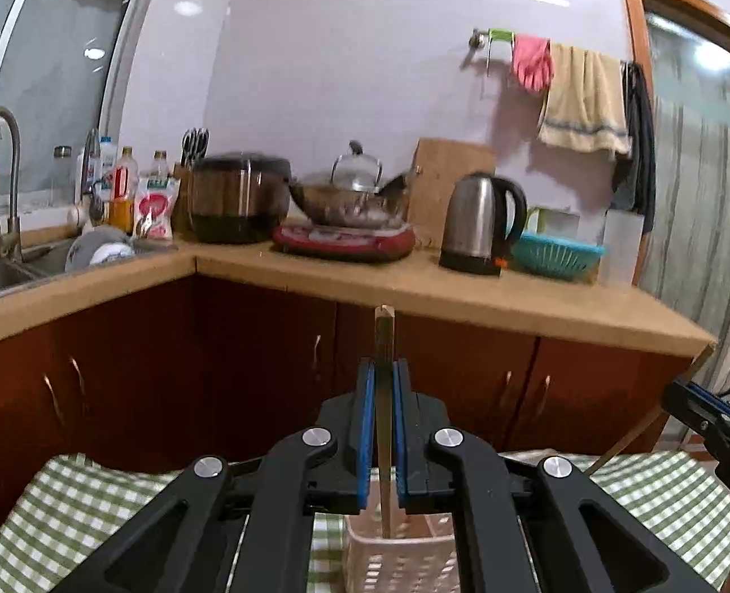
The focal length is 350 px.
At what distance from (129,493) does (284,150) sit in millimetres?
1183

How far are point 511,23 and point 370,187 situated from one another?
0.849m

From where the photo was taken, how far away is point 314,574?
259 millimetres

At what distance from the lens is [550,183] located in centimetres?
95.2

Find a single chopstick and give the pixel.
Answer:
(384,348)

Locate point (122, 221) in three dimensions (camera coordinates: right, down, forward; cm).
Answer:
(-71.3, -21.0, 82.4)

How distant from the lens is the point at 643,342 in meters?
0.466

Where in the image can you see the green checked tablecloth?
(73, 512)

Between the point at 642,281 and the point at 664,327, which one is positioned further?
the point at 642,281

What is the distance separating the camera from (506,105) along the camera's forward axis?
3.054ft

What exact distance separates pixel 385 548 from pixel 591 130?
1.119 m

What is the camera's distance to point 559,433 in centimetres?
57.2

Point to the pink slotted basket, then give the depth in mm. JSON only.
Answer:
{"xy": [401, 569], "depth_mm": 194}

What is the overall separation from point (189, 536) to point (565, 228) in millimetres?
967

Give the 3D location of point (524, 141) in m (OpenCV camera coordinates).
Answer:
(0.501, -0.490, 0.945)

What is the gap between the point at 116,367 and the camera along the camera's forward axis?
0.528 m

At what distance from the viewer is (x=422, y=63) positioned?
0.973 metres

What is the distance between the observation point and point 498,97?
0.932 metres

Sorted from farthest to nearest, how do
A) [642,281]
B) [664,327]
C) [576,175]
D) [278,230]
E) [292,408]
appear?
[642,281]
[576,175]
[278,230]
[292,408]
[664,327]

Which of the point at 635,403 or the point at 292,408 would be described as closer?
the point at 635,403
